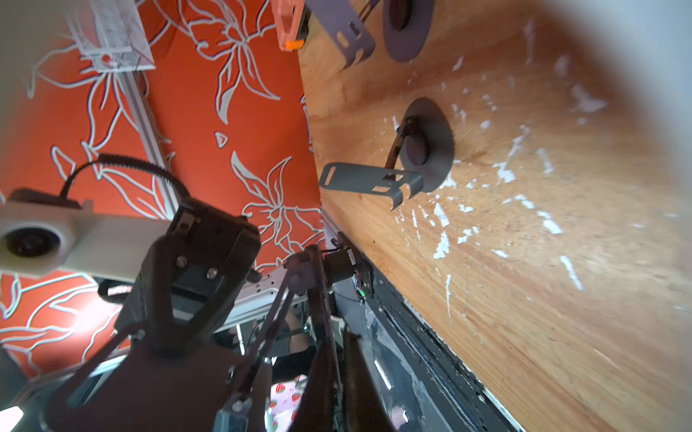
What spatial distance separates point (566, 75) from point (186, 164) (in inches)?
31.02

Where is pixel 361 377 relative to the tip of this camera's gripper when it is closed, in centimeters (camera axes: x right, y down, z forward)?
(0.6, -0.5, -2.4)

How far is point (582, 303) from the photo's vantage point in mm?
140

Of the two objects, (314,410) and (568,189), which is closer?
(314,410)

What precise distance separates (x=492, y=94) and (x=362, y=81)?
214mm

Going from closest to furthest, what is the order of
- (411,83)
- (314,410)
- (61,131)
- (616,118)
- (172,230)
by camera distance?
(314,410), (616,118), (172,230), (411,83), (61,131)

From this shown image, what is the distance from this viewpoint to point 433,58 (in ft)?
0.679

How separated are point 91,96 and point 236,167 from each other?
0.356 metres

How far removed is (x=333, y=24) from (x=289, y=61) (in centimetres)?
56.2

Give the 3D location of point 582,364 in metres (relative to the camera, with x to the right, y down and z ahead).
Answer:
(0.148, 0.087, 0.147)

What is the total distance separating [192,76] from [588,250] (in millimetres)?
811

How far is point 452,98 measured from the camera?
0.197 m

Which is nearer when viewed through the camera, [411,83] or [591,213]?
[591,213]

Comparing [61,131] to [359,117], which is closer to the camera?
[359,117]

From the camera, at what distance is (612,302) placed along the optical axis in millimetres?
127

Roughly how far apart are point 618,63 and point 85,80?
2.942 ft

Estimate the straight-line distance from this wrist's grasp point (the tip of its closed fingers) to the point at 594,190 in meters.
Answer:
0.146

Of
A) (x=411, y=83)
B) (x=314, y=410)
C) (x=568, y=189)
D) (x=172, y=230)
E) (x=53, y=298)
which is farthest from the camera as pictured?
(x=53, y=298)

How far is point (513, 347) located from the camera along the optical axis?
0.192 metres

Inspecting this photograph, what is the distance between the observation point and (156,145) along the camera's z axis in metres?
0.631

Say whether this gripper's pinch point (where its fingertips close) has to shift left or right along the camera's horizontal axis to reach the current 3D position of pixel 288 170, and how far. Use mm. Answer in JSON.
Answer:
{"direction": "left", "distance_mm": 164}

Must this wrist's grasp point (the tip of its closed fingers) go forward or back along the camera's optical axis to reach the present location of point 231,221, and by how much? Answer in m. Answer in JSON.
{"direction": "forward", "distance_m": 0.097}

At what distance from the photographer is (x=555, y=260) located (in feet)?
0.488

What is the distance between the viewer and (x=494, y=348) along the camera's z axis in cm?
21.1

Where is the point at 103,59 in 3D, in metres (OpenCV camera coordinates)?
(-0.549, -0.329, 0.565)

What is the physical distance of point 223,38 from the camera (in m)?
0.645

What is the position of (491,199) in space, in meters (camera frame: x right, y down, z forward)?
(0.115, -0.008, 0.182)
